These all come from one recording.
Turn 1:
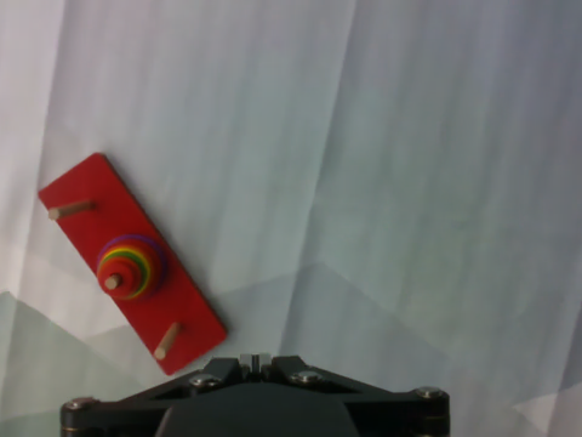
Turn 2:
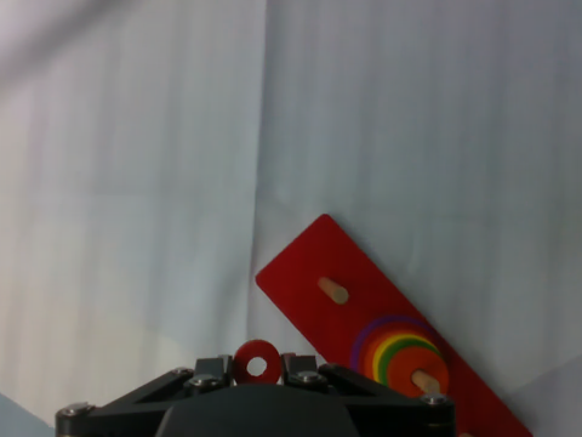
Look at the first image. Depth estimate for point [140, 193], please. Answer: Close to 43.2 centimeters.
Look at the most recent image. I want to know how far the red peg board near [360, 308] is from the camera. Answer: The depth is 32.2 centimeters.
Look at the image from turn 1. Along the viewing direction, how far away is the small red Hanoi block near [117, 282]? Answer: I'd say 36.8 centimeters.
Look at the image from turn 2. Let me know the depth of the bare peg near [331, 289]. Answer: Around 28.7 centimeters.
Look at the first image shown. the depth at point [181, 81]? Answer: Maybe 42.4 centimeters.
